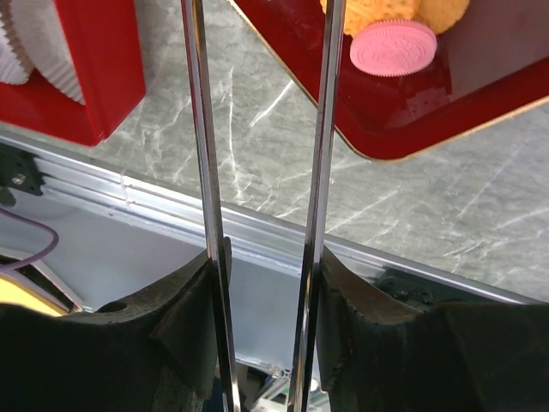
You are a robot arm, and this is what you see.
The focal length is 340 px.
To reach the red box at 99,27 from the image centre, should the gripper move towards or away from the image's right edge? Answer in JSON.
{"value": "away from"}

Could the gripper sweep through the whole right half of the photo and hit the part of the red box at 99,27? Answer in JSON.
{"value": "no"}

